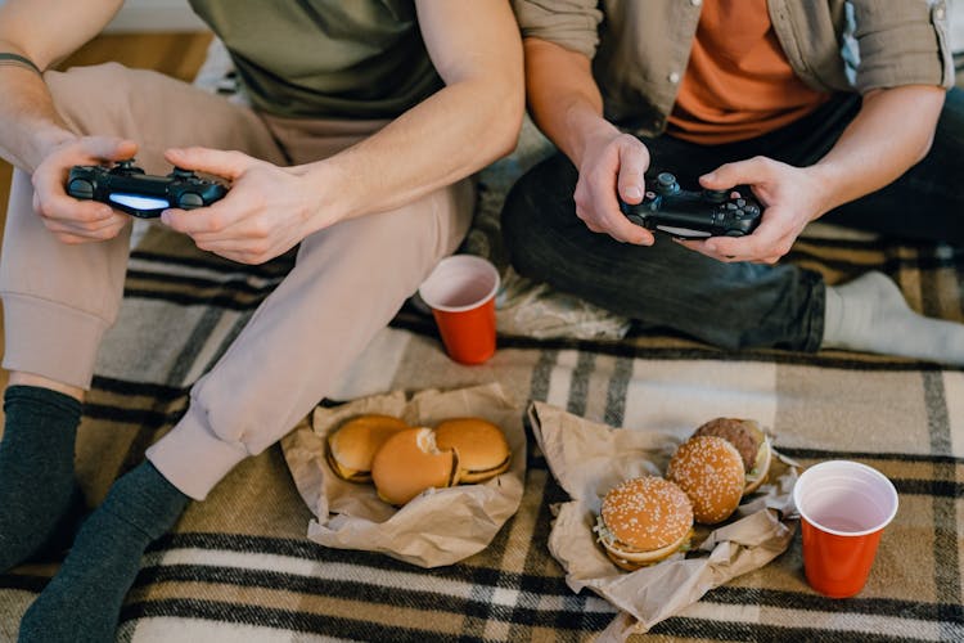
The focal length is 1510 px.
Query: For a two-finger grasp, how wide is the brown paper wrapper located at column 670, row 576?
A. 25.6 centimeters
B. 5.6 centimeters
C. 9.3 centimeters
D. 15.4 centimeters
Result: A
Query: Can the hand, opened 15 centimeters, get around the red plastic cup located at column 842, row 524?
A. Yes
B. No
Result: A
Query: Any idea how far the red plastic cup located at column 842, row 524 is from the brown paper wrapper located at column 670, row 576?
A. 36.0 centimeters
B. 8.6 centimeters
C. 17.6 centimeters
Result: C
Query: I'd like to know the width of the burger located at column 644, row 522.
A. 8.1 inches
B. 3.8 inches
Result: B
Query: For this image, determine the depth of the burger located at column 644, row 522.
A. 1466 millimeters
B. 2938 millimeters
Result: A
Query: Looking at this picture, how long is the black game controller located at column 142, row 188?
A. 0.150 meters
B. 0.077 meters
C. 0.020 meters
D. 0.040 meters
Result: A
